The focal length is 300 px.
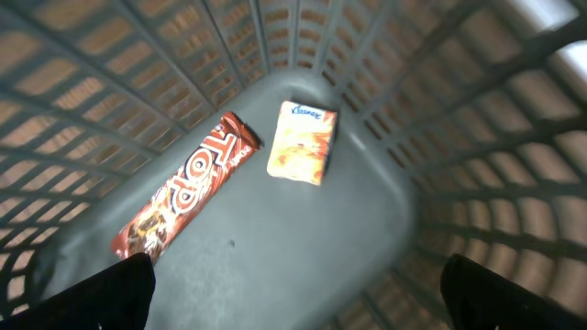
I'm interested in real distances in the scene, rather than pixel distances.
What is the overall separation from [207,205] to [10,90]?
184 mm

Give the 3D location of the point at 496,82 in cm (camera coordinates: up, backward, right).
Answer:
(4.2, -14.8, 10.1)

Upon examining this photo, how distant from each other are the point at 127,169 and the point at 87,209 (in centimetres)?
6.1

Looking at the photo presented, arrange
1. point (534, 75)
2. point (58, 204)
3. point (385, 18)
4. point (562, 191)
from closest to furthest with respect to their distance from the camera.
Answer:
point (534, 75) < point (562, 191) < point (385, 18) < point (58, 204)

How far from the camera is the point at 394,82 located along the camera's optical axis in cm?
21.7

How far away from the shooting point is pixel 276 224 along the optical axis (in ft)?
0.988

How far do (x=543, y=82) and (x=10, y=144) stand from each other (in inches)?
10.85

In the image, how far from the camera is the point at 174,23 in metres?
0.177

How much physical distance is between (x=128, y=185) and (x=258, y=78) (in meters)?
0.169

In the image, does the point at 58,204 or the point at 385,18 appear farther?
the point at 58,204

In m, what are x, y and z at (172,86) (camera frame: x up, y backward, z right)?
(0.060, -0.224, -0.093)

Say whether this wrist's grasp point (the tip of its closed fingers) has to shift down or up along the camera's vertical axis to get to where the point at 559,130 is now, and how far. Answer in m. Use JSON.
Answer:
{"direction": "up", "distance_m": 0.050}

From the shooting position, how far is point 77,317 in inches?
2.58

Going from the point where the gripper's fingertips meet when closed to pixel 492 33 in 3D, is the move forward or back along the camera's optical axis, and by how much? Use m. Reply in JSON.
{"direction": "forward", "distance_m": 0.039}

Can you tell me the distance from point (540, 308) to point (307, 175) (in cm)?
22.5

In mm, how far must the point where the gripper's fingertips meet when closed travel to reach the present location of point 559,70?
134

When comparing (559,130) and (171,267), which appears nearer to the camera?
(559,130)

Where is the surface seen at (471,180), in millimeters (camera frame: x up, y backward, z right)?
(-10, -214, 128)

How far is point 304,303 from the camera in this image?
0.291 meters

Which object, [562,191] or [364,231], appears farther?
[364,231]

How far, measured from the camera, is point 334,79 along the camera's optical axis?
11.44 inches

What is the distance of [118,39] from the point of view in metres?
0.161

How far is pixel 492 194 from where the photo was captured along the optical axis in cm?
20.2

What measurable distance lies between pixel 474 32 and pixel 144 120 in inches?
8.95

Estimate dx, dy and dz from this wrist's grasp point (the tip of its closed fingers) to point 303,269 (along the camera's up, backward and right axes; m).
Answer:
(-0.070, -0.200, 0.008)

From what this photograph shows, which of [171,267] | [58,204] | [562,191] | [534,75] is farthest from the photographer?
[171,267]

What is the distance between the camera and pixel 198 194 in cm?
28.8
